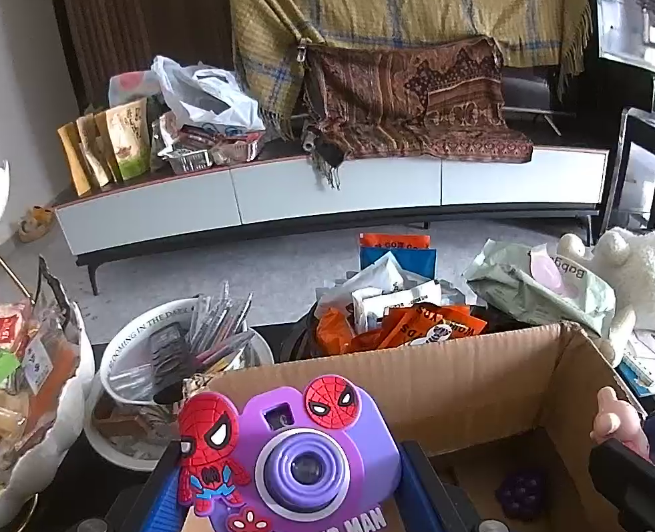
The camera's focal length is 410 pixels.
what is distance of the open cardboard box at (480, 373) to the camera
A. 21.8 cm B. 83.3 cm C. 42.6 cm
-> A
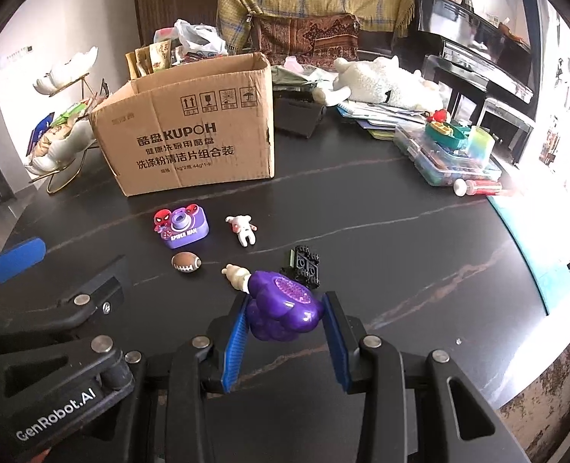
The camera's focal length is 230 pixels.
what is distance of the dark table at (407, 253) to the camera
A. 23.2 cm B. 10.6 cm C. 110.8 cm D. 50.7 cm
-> A
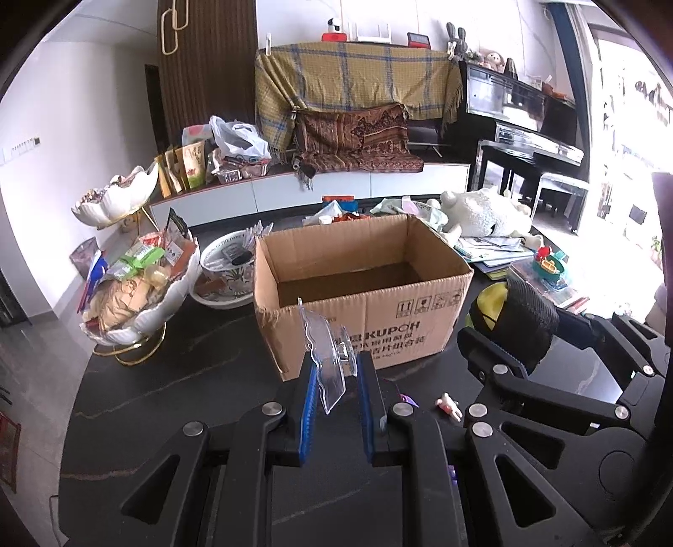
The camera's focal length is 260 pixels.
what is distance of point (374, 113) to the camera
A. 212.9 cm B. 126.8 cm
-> B
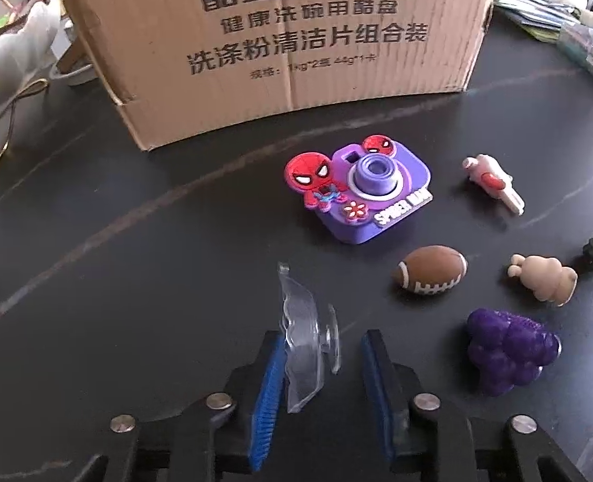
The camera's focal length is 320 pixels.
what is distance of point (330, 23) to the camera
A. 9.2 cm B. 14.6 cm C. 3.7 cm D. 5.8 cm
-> B
